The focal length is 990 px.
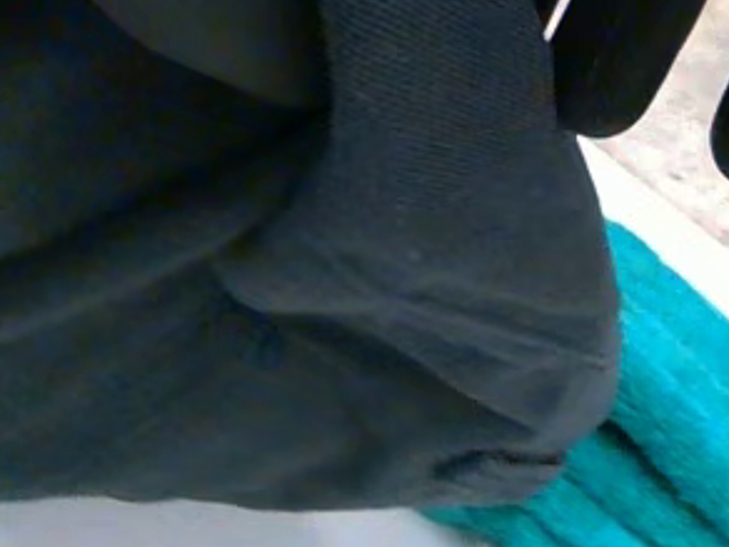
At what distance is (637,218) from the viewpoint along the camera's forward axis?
0.608 meters

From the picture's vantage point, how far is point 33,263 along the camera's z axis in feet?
0.381

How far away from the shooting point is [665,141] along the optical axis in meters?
0.646

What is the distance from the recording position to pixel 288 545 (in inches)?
10.92

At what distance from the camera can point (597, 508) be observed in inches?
11.33

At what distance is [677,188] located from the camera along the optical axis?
65.7 cm

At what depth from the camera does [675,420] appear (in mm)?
273

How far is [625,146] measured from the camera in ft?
2.157

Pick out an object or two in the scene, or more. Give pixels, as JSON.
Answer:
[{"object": "navy garment", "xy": [56, 71]}]

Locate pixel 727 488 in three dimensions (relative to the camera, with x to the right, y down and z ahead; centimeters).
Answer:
(10.0, 5.9, 27.0)

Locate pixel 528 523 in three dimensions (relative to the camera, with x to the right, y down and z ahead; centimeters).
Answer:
(4.8, 7.2, 29.3)
